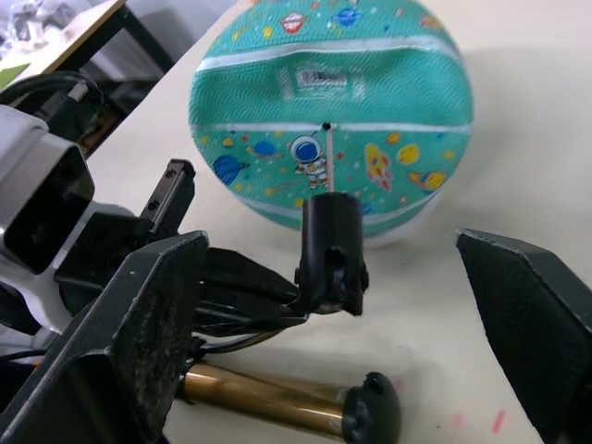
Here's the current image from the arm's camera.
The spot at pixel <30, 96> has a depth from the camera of 15.5 centimeters.
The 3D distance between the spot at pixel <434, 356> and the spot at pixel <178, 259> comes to 18.4 centimeters.
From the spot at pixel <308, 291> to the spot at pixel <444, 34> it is 15.9 centimeters.
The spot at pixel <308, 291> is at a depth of 13.9 centimeters.
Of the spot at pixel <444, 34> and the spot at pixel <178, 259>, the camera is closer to the spot at pixel <178, 259>.
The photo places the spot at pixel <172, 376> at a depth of 7.6 centimeters.
